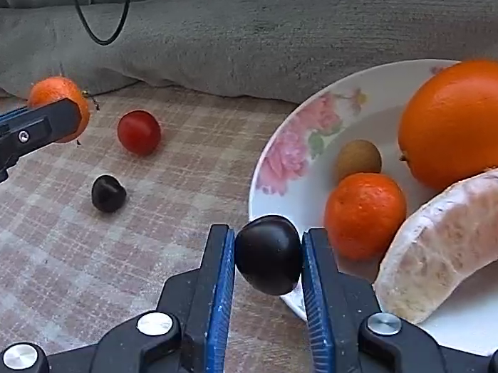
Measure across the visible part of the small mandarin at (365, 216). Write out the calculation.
Real span ~ 4.1 cm
Edges: (362, 262), (368, 172)
Apparent span = sqrt((368 - 362)**2 + (262 - 172)**2) = 90 px
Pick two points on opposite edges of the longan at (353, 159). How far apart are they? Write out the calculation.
Real span ~ 2.5 cm
Edges: (334, 164), (379, 153)
Apparent span = sqrt((379 - 334)**2 + (164 - 153)**2) = 46 px
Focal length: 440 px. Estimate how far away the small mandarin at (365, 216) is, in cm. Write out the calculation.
Distance from the camera = focal length * real span / apparent span = 440 * 4.1 / 90 = 20.0 cm
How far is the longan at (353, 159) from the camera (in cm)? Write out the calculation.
Distance from the camera = focal length * real span / apparent span = 440 * 2.5 / 46 = 23.9 cm
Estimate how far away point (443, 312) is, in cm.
16.4
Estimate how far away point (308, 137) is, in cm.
24.7
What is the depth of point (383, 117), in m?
0.253
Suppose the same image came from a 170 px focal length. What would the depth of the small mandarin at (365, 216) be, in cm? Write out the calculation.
Distance from the camera = focal length * real span / apparent span = 170 * 4.1 / 90 = 7.7 cm
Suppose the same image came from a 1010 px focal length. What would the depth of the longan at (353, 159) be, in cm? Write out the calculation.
Distance from the camera = focal length * real span / apparent span = 1010 * 2.5 / 46 = 54.9 cm
